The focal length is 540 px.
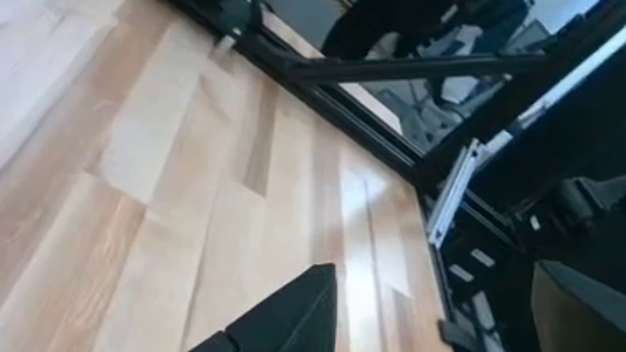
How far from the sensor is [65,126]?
382mm

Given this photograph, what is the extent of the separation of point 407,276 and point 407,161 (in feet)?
0.724

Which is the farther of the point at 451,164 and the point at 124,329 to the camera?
the point at 451,164

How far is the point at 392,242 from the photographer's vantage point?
590mm

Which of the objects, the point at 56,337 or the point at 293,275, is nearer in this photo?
the point at 56,337

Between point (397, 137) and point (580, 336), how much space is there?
2.268ft

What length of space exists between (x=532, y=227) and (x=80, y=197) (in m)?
0.711

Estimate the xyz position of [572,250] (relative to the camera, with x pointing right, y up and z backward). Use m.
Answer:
(0.417, -0.119, -0.807)

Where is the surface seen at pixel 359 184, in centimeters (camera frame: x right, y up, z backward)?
(5.6, -1.0, -62.8)

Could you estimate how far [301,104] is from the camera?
0.668m

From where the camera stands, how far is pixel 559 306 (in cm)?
8.7

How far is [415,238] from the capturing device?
639mm

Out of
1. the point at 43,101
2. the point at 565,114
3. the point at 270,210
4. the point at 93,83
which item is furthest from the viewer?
the point at 565,114

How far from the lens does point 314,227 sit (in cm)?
50.2

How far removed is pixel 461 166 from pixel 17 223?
1.713ft

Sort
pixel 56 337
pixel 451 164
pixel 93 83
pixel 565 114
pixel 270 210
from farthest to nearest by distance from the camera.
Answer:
1. pixel 565 114
2. pixel 451 164
3. pixel 270 210
4. pixel 93 83
5. pixel 56 337

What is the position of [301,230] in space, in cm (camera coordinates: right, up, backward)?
(-0.8, -4.9, -48.3)

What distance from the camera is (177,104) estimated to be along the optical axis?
487 millimetres

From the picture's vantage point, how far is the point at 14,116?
1.178 feet

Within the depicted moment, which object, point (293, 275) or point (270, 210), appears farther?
point (270, 210)

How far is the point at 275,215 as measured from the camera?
1.555 ft

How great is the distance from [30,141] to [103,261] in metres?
0.091

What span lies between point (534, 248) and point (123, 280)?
2.267 ft
